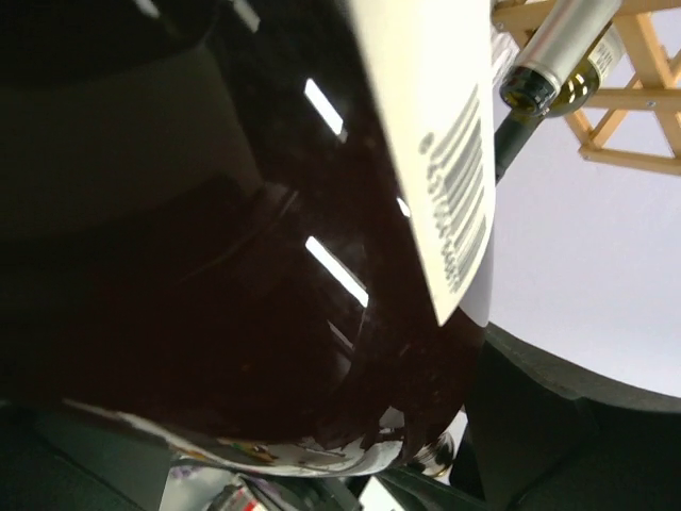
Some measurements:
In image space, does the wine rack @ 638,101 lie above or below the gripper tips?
The wine rack @ 638,101 appears above the gripper tips in the photo.
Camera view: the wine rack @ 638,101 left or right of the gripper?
With the gripper as reference, the wine rack @ 638,101 sits to the right.
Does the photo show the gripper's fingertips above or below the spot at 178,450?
The gripper's fingertips appear above the spot at 178,450 in the photo.
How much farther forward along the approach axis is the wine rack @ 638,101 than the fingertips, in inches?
Only counting the approach direction, the wine rack @ 638,101 is forward of the fingertip plane by 9.8 in.
